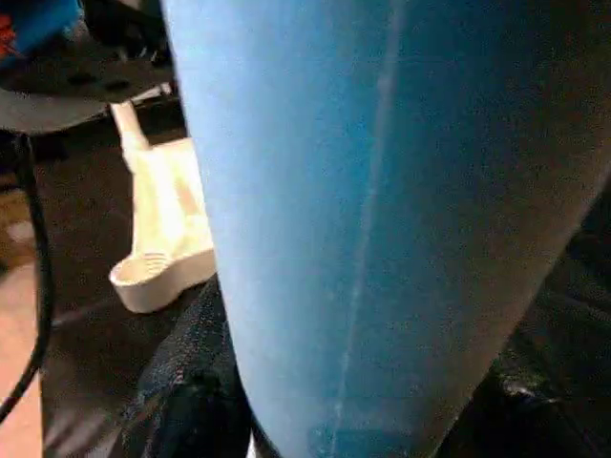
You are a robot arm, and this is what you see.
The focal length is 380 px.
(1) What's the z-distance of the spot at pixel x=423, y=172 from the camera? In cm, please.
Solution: about 3.4 centimeters
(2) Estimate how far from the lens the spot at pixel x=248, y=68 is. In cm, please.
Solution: about 3.3 centimeters
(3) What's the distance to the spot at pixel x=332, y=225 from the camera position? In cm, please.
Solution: about 3.8 centimeters
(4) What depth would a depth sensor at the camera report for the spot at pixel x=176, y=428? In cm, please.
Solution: about 5.7 centimeters
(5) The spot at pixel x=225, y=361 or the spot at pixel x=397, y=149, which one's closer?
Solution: the spot at pixel x=397, y=149
